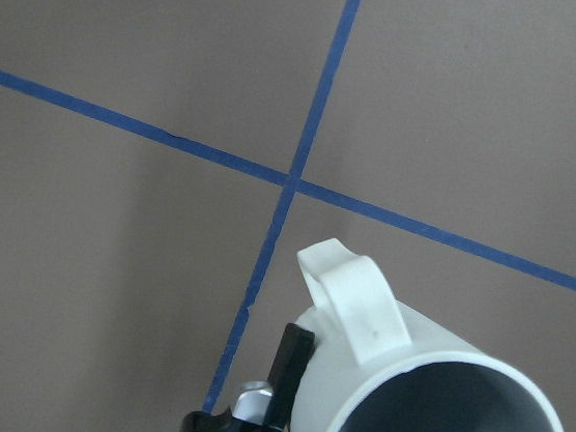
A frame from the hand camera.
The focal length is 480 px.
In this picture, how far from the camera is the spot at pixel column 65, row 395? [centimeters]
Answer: 37.0
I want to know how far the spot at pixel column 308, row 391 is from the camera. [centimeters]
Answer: 15.8
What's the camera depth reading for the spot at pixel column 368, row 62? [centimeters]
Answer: 35.6
